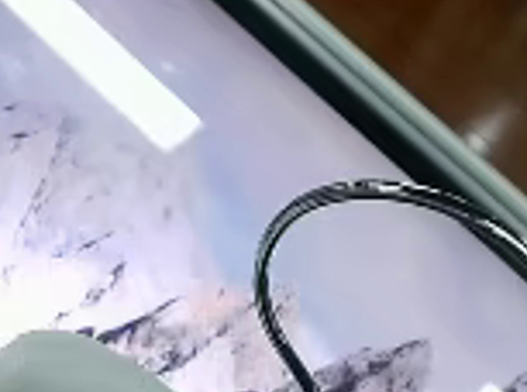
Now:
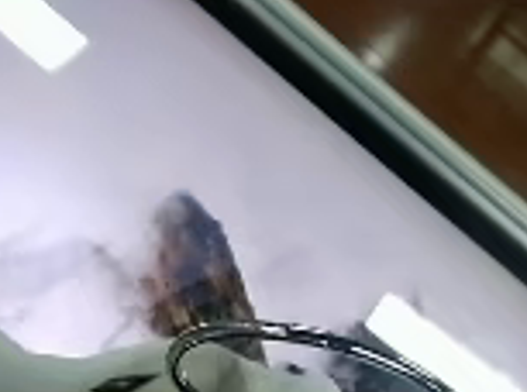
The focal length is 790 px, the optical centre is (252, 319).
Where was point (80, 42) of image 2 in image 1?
[195, 123]
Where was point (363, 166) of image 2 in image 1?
[469, 253]
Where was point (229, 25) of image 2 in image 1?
[340, 110]
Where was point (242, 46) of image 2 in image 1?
[352, 130]
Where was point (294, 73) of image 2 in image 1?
[402, 158]
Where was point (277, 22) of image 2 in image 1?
[388, 108]
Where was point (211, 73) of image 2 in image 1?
[321, 156]
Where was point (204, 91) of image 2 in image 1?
[313, 172]
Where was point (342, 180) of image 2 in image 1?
[447, 266]
